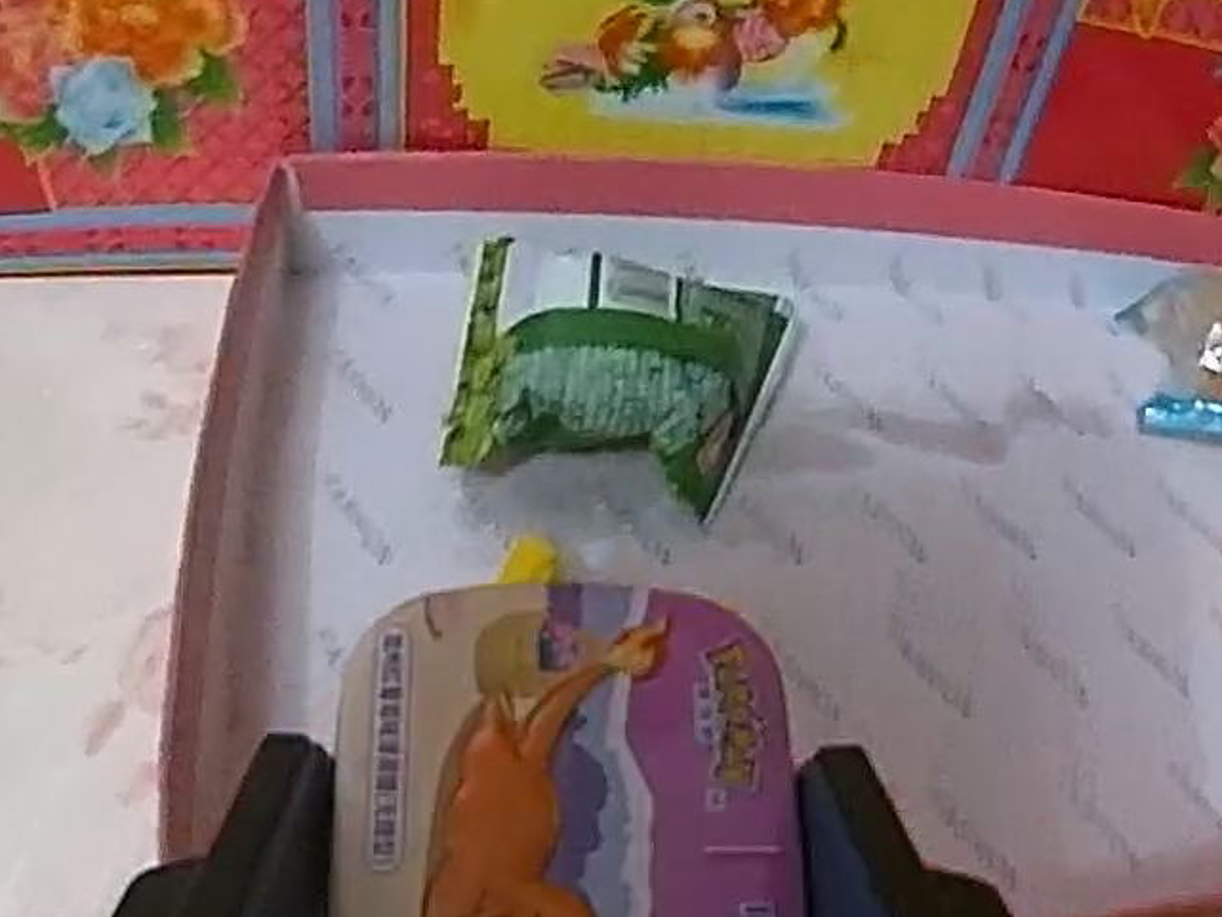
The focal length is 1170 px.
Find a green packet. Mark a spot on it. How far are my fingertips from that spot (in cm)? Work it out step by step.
Where the fingertips would meet: at (553, 768), depth ≈ 13.1 cm
Green packet: at (586, 347), depth ≈ 21.5 cm
Forward = object depth − fingertip depth = 21.5 − 13.1 = 8.4 cm
Right of the fingertips ≈ 0.6 cm
Down from the fingertips ≈ -5.6 cm
Distance = √(forward² + right² + down²) = √(8.4² + 0.6² + (-5.6)²) = 10.1 cm
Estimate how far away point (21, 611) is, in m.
0.205
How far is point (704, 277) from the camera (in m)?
0.277
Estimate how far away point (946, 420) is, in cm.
25.7
